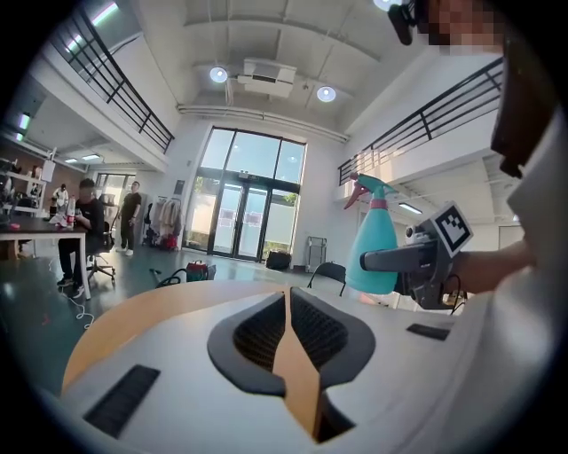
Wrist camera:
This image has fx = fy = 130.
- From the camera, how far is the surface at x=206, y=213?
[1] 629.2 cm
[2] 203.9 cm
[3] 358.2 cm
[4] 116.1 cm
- [3]
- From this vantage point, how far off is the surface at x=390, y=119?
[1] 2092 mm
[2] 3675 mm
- [1]
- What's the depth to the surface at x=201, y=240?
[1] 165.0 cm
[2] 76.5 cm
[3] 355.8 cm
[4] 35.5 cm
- [3]
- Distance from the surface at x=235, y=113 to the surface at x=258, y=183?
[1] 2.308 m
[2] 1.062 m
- [1]
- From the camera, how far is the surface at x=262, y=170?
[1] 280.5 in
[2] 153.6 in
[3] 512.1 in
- [2]
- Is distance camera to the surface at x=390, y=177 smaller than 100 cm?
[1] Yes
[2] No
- [2]
